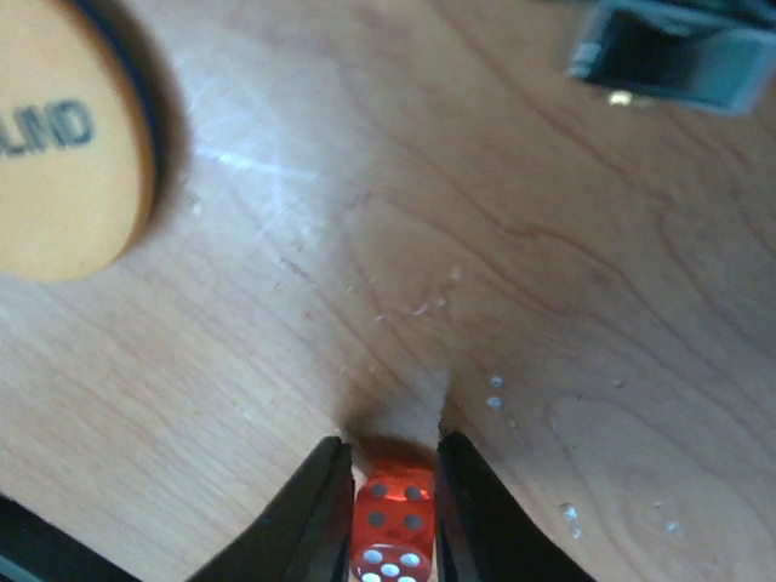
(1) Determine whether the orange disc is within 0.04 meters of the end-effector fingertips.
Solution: no
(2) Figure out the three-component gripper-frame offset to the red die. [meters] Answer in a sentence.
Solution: It needs 0.000 meters to the right, 0.003 meters down and 0.013 meters back.
